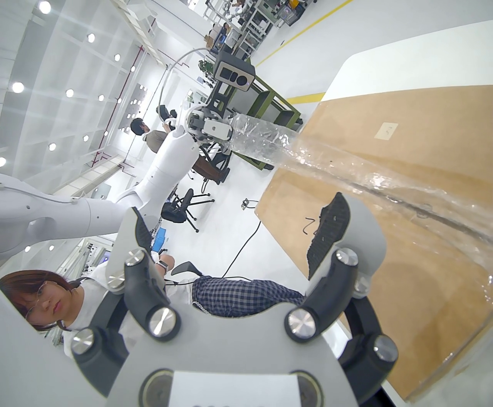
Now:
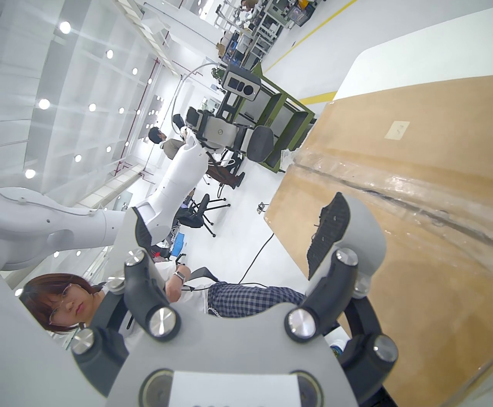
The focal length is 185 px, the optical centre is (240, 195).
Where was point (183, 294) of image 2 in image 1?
[167, 289]
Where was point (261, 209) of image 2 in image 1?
[245, 205]
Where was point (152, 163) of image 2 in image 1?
[133, 155]
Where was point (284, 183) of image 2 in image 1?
[275, 180]
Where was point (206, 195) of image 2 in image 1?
[190, 190]
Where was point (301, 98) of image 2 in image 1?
[288, 97]
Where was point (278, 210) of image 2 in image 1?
[269, 206]
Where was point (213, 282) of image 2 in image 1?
[197, 276]
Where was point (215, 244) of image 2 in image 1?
[199, 239]
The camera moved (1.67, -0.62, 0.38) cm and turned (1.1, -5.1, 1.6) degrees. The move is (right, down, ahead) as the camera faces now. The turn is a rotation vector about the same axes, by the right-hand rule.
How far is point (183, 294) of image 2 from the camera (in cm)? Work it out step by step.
Same point in image 1: (167, 289)
Lens distortion: small
With the camera's turn undone = (167, 289) rotated by (-1.1, 5.1, -1.6) degrees = (187, 292)
Parallax in x = 187 - 183 = 4 px, too small to triangulate
Depth ~ 84.7 cm
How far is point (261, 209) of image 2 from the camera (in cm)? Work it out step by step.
Same point in image 1: (245, 205)
Lens distortion: small
With the camera's turn undone = (245, 205) rotated by (-1.1, 5.1, -1.6) degrees = (262, 208)
Parallax in x = 262 - 261 = 1 px, too small to triangulate
Depth ~ 198.9 cm
